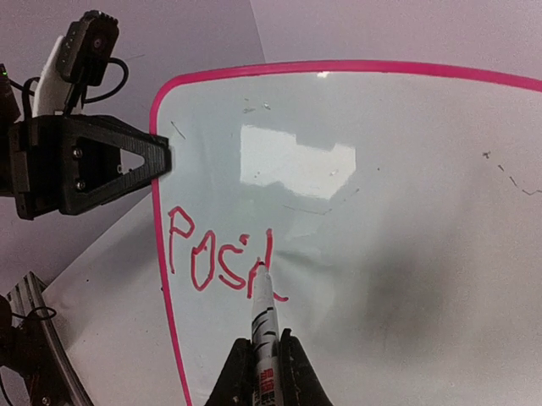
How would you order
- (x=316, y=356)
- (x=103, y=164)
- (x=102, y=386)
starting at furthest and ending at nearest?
(x=102, y=386) → (x=103, y=164) → (x=316, y=356)

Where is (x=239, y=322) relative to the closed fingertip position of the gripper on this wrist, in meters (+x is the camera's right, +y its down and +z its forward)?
(-0.019, 0.026, 0.083)

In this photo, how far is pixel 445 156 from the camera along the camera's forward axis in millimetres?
116

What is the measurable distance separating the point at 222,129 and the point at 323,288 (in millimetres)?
103

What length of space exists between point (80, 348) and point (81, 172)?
1.098ft

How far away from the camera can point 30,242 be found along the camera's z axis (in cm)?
42.7

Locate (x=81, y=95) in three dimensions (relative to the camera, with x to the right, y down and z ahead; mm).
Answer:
(-143, -84, 187)

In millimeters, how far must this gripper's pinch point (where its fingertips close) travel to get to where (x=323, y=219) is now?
72

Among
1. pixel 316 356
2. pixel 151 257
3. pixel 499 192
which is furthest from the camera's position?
pixel 151 257

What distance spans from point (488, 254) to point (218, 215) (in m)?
0.149

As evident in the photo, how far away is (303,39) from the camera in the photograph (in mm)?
602

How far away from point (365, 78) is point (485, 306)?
0.135 metres

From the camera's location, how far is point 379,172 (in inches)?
5.11

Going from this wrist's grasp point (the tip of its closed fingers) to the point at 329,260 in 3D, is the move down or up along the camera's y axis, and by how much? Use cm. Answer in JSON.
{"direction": "up", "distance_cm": 2.2}

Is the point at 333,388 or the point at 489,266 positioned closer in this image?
the point at 489,266

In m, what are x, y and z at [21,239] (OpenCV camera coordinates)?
(-0.453, 0.069, 0.411)

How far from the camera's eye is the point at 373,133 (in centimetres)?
12.7

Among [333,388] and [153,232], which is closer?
[333,388]

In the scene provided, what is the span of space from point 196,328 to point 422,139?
18.5 cm

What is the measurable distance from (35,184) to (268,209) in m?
0.150

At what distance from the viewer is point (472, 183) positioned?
11.4cm

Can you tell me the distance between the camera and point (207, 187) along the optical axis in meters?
0.166

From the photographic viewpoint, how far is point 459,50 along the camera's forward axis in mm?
390

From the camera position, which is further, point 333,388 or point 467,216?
point 333,388

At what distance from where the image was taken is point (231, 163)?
0.515 feet

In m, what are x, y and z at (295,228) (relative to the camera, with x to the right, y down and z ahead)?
(0.016, 0.013, 0.151)

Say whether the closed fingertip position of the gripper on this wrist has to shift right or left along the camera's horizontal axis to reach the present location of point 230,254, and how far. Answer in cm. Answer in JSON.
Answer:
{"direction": "left", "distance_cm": 2.2}
